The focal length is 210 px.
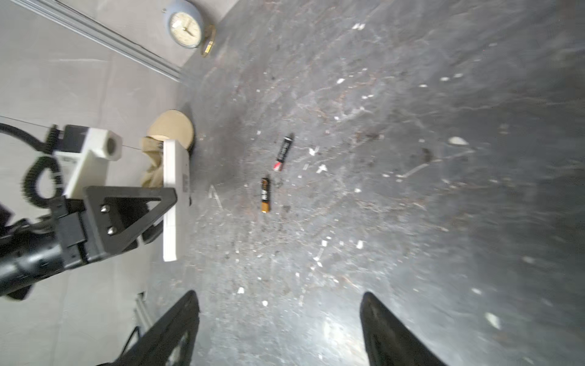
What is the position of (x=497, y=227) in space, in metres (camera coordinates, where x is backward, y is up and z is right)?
(-0.124, -0.025, 0.132)

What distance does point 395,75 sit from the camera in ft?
0.591

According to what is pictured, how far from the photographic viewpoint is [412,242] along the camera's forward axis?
0.505ft

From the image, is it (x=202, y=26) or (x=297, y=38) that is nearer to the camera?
(x=297, y=38)

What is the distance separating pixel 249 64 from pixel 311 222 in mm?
292

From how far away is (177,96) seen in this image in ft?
2.194

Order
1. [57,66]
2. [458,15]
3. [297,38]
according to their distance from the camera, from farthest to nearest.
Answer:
[57,66]
[297,38]
[458,15]

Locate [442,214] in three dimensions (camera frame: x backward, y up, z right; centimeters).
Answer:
(-14.4, -2.0, 11.4)

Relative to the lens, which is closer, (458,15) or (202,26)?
(458,15)

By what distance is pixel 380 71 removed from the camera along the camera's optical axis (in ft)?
0.626

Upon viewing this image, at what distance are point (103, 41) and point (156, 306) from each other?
730 mm

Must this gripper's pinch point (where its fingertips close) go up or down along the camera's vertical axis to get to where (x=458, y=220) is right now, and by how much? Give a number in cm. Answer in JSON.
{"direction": "up", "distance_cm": 2.7}

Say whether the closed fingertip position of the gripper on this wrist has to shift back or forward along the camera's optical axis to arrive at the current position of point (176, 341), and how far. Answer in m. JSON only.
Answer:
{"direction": "back", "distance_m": 0.020}

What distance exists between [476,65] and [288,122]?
18.0cm

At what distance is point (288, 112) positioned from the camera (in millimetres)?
273

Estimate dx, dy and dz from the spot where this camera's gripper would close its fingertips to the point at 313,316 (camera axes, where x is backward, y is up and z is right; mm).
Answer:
(-110, -73, 34)

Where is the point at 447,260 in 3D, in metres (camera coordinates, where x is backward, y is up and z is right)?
(-0.138, -0.049, 0.114)

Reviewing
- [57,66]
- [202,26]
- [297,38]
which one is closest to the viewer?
[297,38]

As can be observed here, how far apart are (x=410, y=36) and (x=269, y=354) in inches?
13.16

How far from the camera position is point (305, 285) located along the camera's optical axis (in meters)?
0.216

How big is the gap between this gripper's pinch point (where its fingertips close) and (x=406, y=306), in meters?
0.115

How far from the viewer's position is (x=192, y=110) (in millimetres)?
549

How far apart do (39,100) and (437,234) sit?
0.864m

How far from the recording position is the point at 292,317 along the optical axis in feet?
0.728

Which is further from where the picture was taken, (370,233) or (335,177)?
(335,177)

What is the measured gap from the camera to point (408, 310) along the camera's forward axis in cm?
15.0

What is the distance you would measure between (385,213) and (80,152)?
31.7cm
